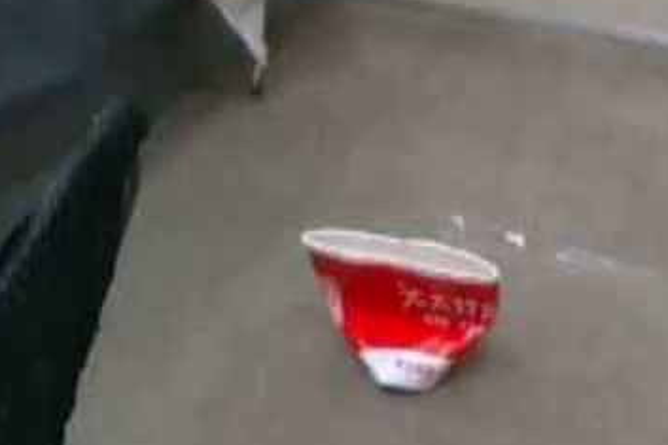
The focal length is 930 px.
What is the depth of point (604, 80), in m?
1.109
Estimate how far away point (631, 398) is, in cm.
68.8
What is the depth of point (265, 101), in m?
1.090
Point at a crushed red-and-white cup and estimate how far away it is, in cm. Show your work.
Location: (411, 305)
Endpoints: (328, 304), (491, 326)
Size in pixels = sqrt((491 - 328)**2 + (326 - 304)**2) = 164 px
Real size ~ 12.7 cm
Depth = focal length * real size / size in pixels = 930 * 12.7 / 164 = 72.0 cm
